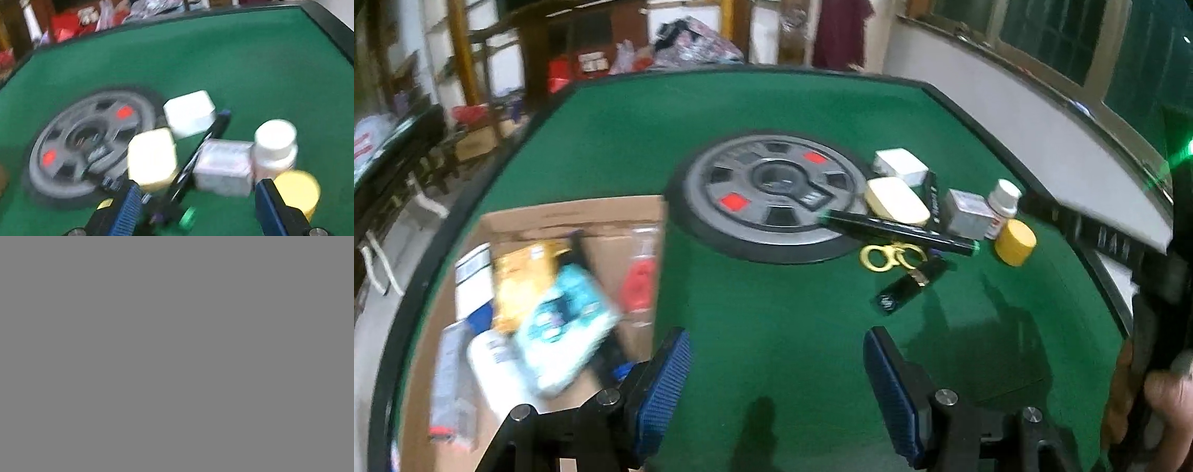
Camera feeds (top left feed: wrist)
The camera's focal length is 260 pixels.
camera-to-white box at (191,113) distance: 293 millimetres
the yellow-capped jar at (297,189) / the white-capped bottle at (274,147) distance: 38 millimetres
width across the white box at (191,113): 57 millimetres
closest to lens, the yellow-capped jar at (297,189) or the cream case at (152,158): The yellow-capped jar
